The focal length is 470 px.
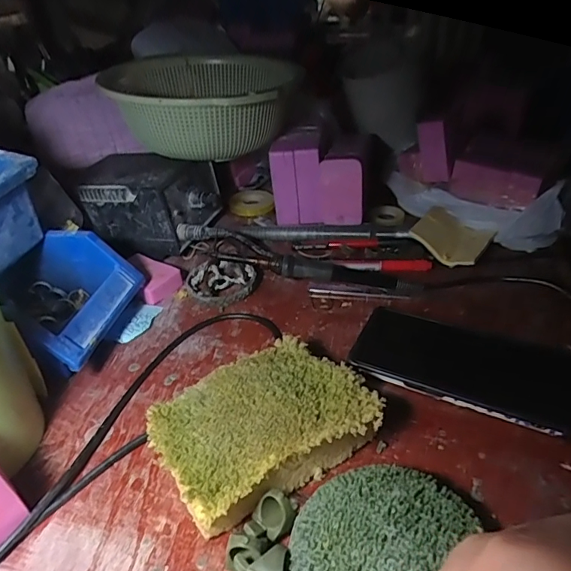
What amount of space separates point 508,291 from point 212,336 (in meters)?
0.270

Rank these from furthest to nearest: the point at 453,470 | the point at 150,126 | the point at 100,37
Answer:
the point at 100,37, the point at 150,126, the point at 453,470

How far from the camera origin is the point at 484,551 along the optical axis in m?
0.157

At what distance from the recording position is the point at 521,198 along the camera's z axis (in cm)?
48.8

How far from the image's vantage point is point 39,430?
340 mm

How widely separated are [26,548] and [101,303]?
189 mm

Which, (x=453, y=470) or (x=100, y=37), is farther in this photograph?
(x=100, y=37)

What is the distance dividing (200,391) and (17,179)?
0.738 feet

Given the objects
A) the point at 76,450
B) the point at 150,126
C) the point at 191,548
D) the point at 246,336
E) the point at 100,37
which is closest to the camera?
the point at 191,548

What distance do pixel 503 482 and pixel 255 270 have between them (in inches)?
11.08

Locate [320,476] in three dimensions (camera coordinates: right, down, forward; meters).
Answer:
(0.022, 0.121, 0.296)

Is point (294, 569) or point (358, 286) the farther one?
point (358, 286)

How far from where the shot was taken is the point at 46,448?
0.332 m

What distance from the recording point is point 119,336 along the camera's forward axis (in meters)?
0.425

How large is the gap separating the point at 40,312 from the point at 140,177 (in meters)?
0.172

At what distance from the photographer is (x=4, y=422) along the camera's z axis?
0.977 feet

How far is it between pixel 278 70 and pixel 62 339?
0.384m

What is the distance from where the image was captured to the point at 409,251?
49.9 centimetres

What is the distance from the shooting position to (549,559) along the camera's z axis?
0.143m

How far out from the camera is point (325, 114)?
1.980 feet

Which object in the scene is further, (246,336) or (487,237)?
(487,237)

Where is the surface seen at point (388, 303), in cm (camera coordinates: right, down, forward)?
(9.6, 1.7, 43.9)

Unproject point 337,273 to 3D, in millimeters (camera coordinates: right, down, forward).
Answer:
(50, -12, 445)
